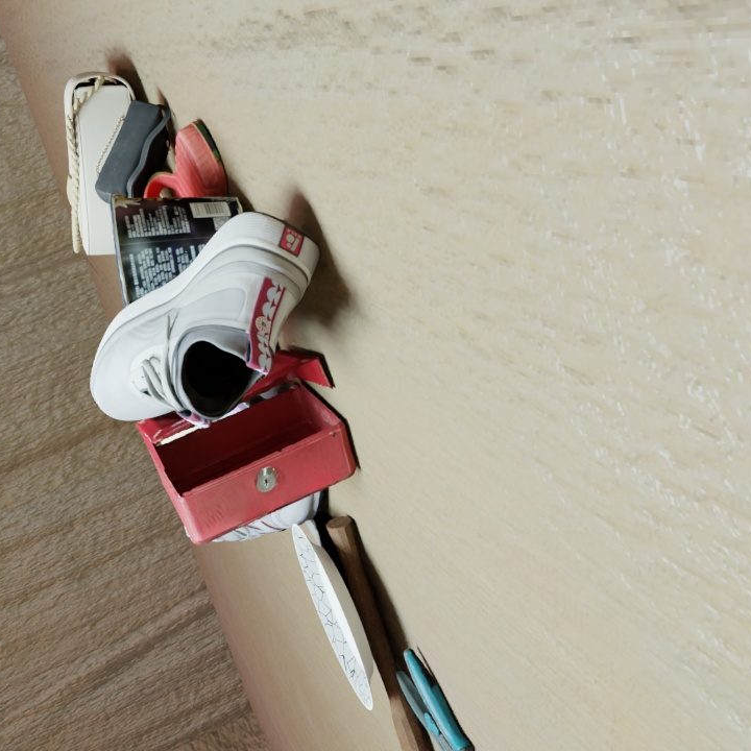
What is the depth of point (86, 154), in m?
1.079
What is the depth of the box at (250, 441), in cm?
82.2
